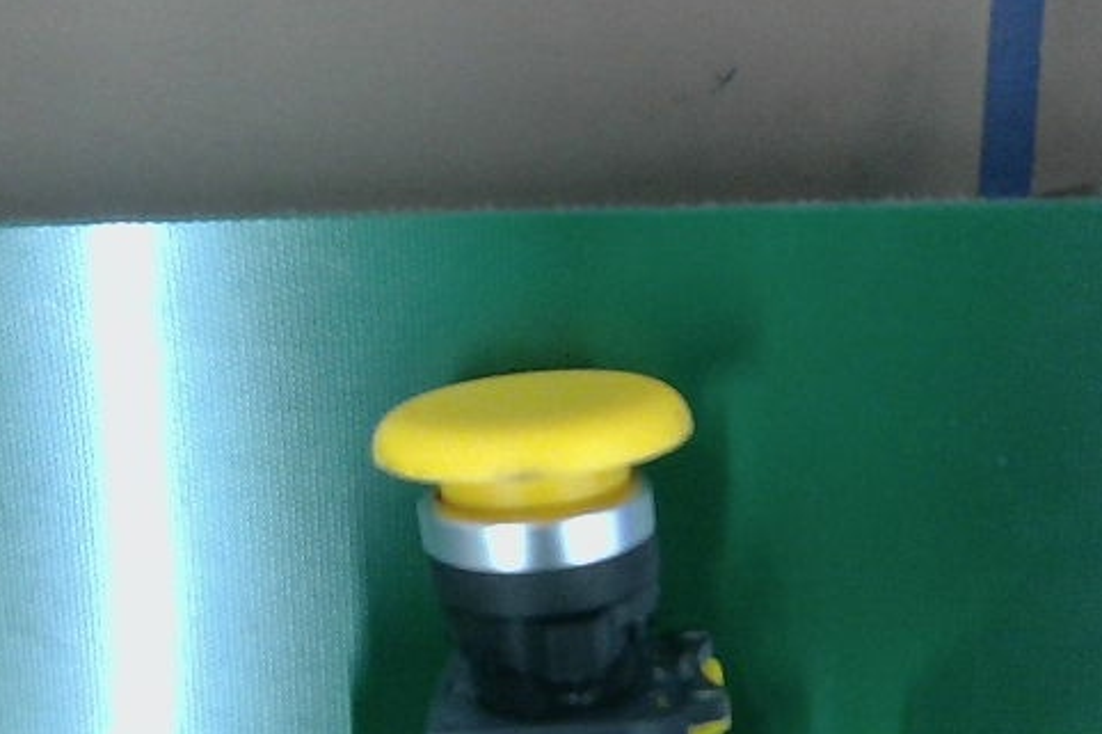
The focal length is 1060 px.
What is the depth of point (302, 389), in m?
0.155
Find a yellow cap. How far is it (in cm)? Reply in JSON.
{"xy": [524, 442], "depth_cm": 12.9}
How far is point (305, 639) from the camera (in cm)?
16.0
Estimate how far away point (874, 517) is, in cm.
15.0
